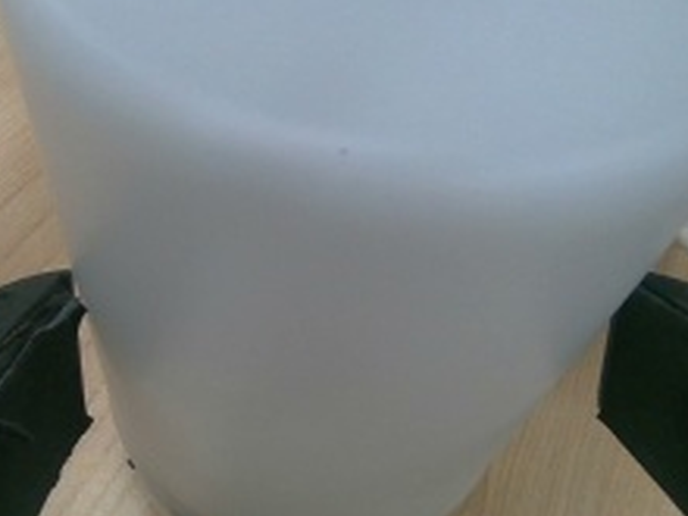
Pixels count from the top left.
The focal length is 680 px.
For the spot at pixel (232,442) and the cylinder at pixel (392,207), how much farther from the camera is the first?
about 1.2 inches
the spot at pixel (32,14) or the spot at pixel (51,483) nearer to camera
the spot at pixel (32,14)
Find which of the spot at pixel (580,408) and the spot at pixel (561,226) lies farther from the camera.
the spot at pixel (580,408)
